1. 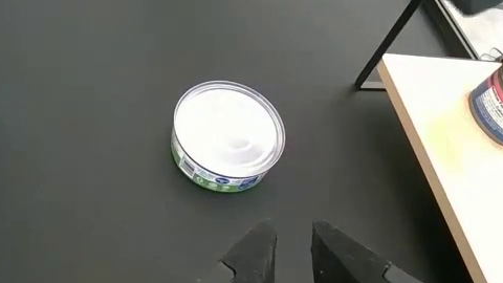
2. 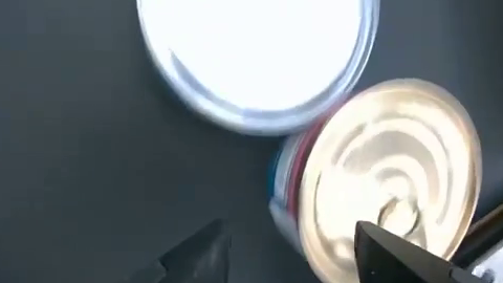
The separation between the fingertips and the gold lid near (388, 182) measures 4.6 cm.
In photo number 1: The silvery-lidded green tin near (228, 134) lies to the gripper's left.
